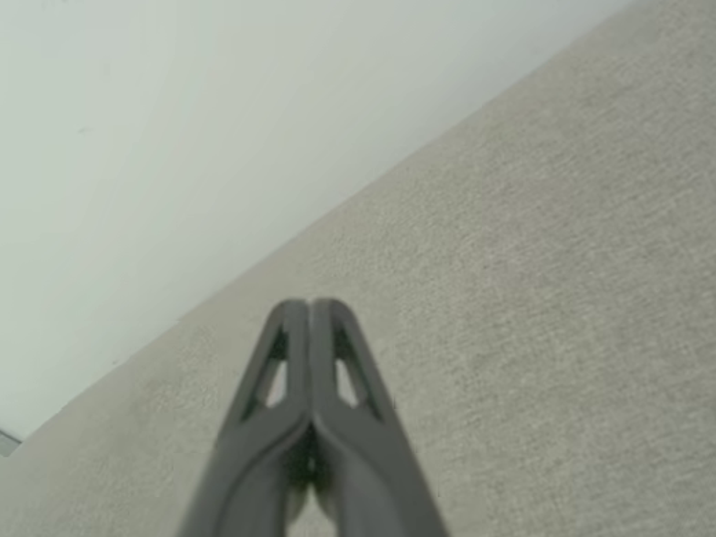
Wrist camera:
Could you tell me how far apart the point at x=222, y=335 and the point at x=94, y=500 really are?
(A) 15 cm
(B) 23 cm
Answer:
(A) 15 cm
The point at x=211, y=69 is how far from the camera?
(A) 137 cm
(B) 63 cm
Answer:
(B) 63 cm
Camera distance of the point at x=94, y=500?
(A) 6 cm
(B) 23 cm
(C) 12 cm
(D) 45 cm
Answer:
(D) 45 cm
Could you tell me how far apart the point at x=478, y=343 and the point at x=90, y=298 really are?
(A) 64 cm
(B) 242 cm
(C) 156 cm
(D) 100 cm
Answer:
(A) 64 cm
Looking at this photo, is the point at x=492, y=243 farther from the camera than the point at x=222, y=335?
(A) No
(B) Yes
Answer:
(A) No
camera to the point at x=478, y=343 distance pls
(A) 29 cm
(B) 4 cm
(C) 7 cm
(D) 15 cm
Answer:
(A) 29 cm
Say the depth of the point at x=404, y=338.
(A) 33 cm
(B) 66 cm
Answer:
(A) 33 cm
Give me the depth of the point at x=90, y=298.
(A) 81 cm
(B) 38 cm
Answer:
(A) 81 cm
